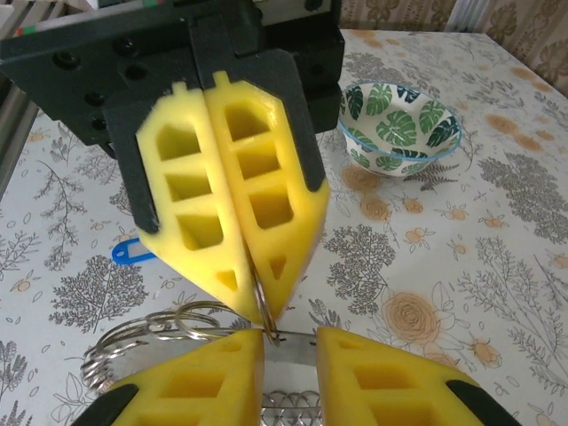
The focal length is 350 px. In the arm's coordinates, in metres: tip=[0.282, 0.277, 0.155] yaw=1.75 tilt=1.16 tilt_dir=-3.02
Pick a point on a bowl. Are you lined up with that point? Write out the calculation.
Bowl: at (397, 129)
Going straight down, the gripper lands: below the picture
Offset right in the picture ≈ 0.140 m
Offset up in the picture ≈ 0.283 m
Picture right, in the arm's axes = (cos(yaw), sin(yaw)) = (cos(1.75), sin(1.75)) = (-0.178, 0.984)
Picture up, in the arm's axes = (-sin(yaw), cos(yaw)) = (-0.984, -0.178)
Move = offset right × picture right + offset up × picture up = 0.140 × (-0.178, 0.984) + 0.283 × (-0.984, -0.178) = (-0.303, 0.087) m
Goal = tip + move = (0.282, 0.277) + (-0.303, 0.087) = (-0.021, 0.364) m
Distance to move = √((-0.303)² + 0.087²) = 0.315 m
Lined up (within 0.02 m)? 0.315 ≥ 0.02, so no
